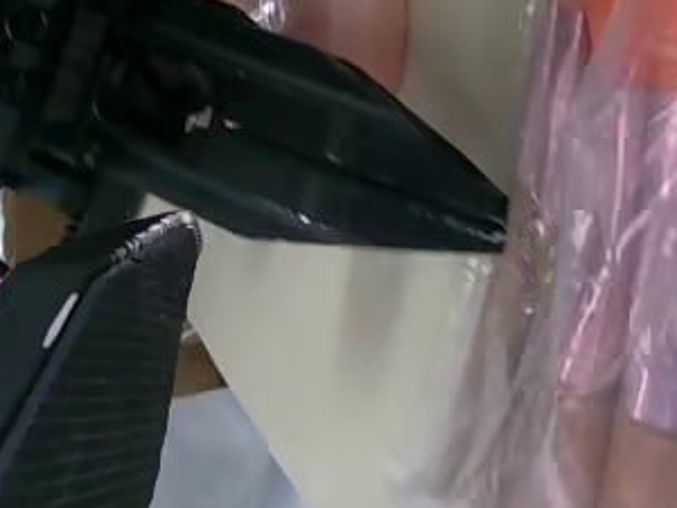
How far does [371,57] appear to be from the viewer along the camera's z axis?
6.47 inches

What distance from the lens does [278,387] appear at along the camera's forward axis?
0.207m

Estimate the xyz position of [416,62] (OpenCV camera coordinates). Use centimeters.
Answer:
(1.4, -3.5, 15.8)

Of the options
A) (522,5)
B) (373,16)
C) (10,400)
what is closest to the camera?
(10,400)

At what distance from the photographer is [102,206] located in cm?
15.2

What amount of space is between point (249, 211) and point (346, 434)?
0.217 feet

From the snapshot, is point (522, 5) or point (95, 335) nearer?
point (95, 335)

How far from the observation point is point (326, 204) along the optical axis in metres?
0.128

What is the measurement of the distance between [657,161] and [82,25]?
9.0cm

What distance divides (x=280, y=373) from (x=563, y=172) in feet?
0.376

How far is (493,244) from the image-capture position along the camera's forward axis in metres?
0.122

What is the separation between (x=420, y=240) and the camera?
125 mm

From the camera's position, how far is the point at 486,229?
12.3 centimetres

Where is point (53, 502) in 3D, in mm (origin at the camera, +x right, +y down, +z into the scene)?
(-20, 18, 67)

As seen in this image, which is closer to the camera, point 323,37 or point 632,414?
point 632,414

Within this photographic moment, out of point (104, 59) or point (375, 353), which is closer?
point (104, 59)

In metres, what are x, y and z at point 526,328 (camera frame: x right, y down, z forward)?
(0.025, 0.010, 0.116)

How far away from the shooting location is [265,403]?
21.2cm

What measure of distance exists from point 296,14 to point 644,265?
0.108 m

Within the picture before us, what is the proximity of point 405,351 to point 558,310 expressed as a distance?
56 mm

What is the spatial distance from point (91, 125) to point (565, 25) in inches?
3.05

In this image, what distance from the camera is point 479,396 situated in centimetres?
12.8

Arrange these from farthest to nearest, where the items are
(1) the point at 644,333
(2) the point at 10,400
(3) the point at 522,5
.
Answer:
(3) the point at 522,5
(1) the point at 644,333
(2) the point at 10,400
